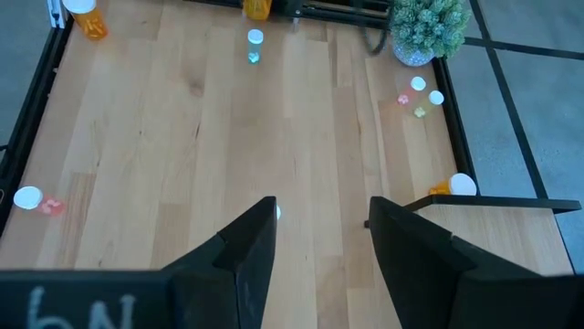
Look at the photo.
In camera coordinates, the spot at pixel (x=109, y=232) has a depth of 0.41 meters.
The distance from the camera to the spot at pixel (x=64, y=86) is 0.48 meters.
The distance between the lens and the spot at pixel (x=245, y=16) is 0.60 meters.
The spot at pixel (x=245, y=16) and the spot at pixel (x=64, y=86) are 0.35 meters apart.
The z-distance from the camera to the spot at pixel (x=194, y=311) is 0.04 meters.
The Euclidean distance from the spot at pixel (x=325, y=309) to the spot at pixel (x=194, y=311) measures 0.44 meters.
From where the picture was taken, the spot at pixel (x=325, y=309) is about 0.43 meters away.
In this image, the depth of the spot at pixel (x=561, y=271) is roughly 0.36 meters.
